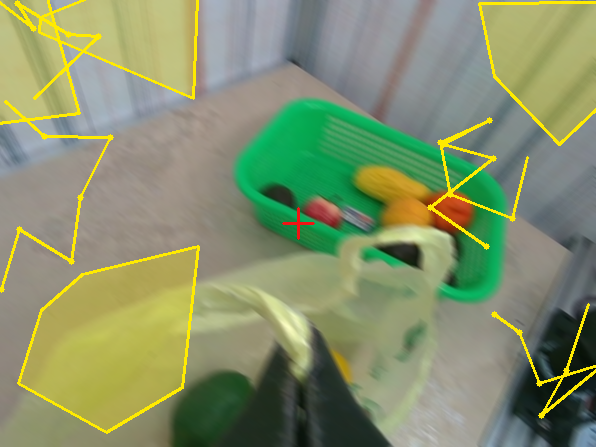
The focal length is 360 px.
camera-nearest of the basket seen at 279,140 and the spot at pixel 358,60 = basket seen at 279,140
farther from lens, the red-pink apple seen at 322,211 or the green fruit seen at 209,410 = red-pink apple
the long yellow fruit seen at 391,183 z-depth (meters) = 0.593
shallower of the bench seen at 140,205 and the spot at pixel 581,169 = bench seen at 140,205
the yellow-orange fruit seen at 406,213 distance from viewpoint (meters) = 0.540
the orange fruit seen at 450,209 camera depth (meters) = 0.564
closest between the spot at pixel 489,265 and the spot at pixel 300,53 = spot at pixel 489,265
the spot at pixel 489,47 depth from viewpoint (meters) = 0.637
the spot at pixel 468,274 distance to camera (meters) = 0.501
